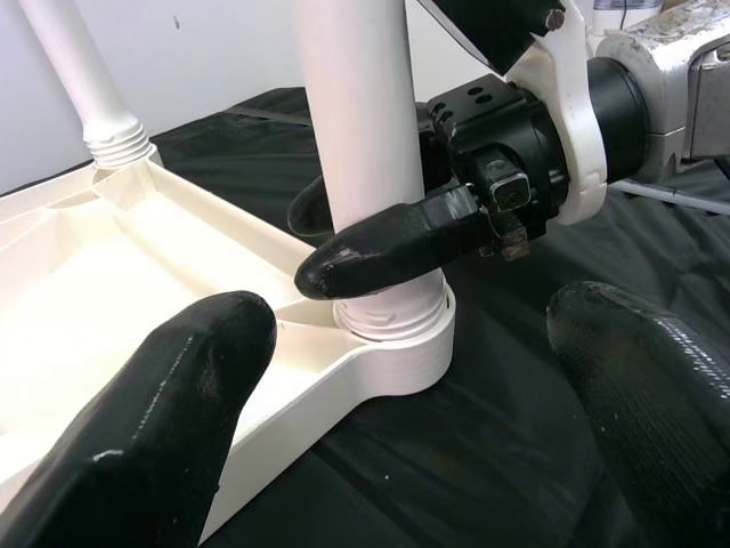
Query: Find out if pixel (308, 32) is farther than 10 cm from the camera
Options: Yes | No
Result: Yes
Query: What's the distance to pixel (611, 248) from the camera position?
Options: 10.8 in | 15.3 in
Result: 10.8 in
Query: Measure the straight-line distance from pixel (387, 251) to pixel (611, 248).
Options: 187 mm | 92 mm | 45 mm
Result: 187 mm
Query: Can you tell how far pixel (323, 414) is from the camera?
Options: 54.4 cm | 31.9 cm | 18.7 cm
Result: 18.7 cm
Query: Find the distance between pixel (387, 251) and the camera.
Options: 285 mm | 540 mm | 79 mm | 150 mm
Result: 150 mm
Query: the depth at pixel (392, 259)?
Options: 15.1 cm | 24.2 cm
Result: 15.1 cm
